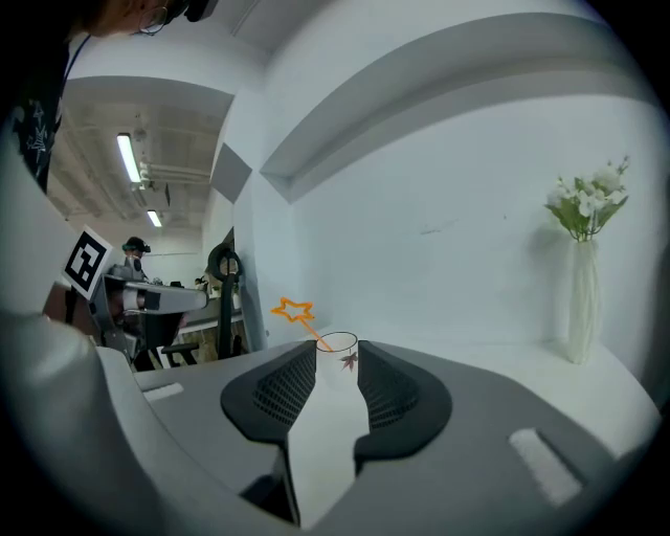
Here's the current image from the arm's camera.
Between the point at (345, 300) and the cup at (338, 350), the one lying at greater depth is the point at (345, 300).
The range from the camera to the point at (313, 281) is 65 centimetres.
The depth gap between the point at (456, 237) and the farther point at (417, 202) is 5 centimetres.
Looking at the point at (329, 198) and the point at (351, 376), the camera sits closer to the point at (351, 376).
